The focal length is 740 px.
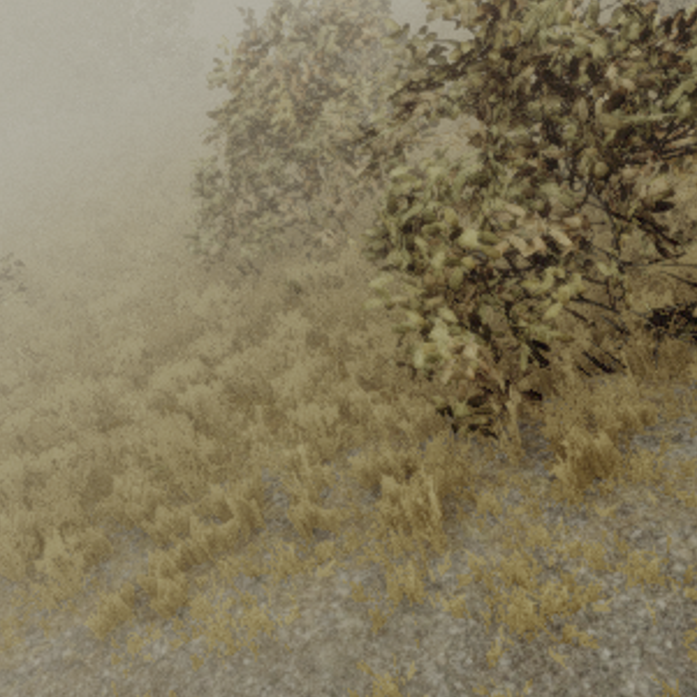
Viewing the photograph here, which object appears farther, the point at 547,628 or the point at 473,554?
the point at 473,554

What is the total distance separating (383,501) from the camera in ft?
18.8

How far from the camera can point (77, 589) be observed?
581 cm

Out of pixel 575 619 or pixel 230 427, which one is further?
pixel 230 427

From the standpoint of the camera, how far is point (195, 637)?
5.19 m

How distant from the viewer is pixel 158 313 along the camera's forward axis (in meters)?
9.77

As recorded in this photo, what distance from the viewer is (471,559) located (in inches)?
206

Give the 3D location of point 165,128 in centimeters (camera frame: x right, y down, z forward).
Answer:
(-649, -783, 2489)

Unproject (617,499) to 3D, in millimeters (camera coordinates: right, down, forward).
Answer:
(1645, 910, 5466)

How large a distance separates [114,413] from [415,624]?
4.31m

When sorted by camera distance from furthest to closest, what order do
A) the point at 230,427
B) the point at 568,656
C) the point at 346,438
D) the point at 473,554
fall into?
the point at 230,427 → the point at 346,438 → the point at 473,554 → the point at 568,656

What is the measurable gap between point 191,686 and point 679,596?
9.38 ft

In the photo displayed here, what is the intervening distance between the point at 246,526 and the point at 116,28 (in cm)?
2671

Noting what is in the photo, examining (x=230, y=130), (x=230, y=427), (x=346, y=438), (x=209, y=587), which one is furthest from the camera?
(x=230, y=130)

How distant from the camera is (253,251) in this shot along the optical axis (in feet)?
34.5

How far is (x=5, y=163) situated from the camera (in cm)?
2959

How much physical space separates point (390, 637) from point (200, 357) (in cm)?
467

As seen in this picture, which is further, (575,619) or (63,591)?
(63,591)

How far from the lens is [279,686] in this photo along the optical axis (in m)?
4.77

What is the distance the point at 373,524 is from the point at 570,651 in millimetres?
1439

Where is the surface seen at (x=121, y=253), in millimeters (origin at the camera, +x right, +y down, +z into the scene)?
(-4058, -1686, 12634)

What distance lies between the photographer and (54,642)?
5445 millimetres

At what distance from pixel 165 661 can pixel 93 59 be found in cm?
2891
